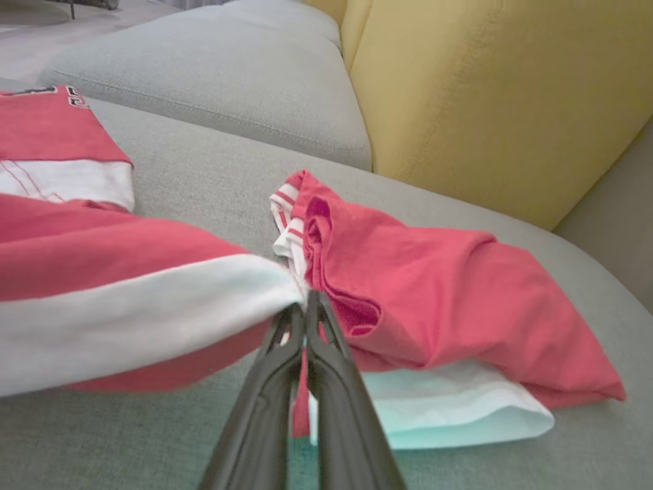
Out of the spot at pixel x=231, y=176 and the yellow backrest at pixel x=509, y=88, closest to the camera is the spot at pixel x=231, y=176.
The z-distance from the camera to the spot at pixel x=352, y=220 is 8 in.
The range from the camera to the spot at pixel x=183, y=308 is 3 in.
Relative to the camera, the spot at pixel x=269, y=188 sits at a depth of 11 in.
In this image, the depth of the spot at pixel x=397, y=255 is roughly 8 in.
